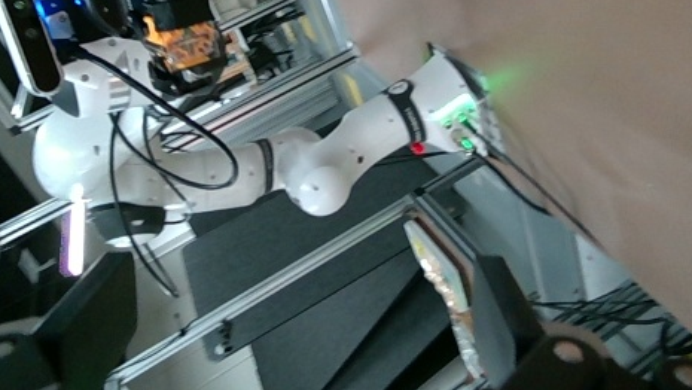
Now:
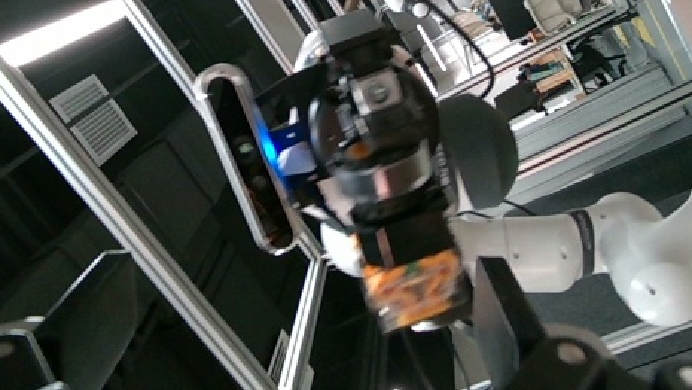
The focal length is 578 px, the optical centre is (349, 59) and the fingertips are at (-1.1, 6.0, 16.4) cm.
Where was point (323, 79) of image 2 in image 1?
out of view
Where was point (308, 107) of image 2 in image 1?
out of view
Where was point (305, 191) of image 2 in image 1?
[68, 50]
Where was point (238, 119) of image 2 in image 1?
out of view
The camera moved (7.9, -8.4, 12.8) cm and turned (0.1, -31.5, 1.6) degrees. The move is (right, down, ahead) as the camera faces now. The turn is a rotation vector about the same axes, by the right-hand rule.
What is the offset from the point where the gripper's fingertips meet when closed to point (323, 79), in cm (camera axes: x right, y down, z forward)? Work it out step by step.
In image 1: out of view, so can't triangulate
Depth by eye ≈ 30.0 cm
Right of the camera = (x − centre x) × depth ÷ focal length = (323 − 349) × 30.0 ÷ 578 = -1.3 cm
Down from the camera = (y − centre y) × depth ÷ focal length = (79 − 59) × 30.0 ÷ 578 = 1.0 cm
From the fingertips = (right, down, depth) − fingertips = (-1.3, 1.0, 30.0) − (-1.1, 6.0, 16.4) = (-0.2, -5.0, 13.6) cm
Between the fingers? no
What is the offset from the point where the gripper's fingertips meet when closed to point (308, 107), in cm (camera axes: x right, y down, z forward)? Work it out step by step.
In image 1: out of view, so can't triangulate
Depth by eye ≈ 31.2 cm
Right of the camera = (x − centre x) × depth ÷ focal length = (308 − 349) × 31.2 ÷ 578 = -2.2 cm
Down from the camera = (y − centre y) × depth ÷ focal length = (107 − 59) × 31.2 ÷ 578 = 2.6 cm
From the fingertips = (right, down, depth) − fingertips = (-2.2, 2.6, 31.2) − (-1.1, 6.0, 16.4) = (-1.1, -3.4, 14.8) cm
Between the fingers? no
